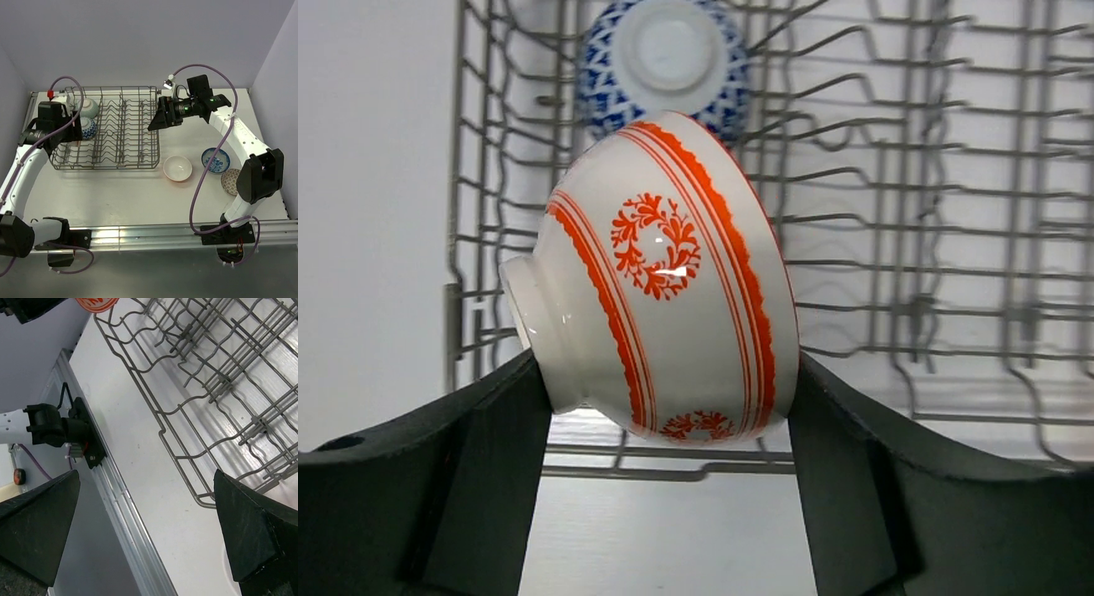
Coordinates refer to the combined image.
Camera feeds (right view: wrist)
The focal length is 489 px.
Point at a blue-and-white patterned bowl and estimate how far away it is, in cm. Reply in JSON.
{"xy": [662, 62], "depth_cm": 26.8}
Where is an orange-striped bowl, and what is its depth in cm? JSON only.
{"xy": [659, 280], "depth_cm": 11.6}
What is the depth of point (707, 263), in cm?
11.5
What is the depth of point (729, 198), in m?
0.119
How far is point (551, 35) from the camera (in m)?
0.327
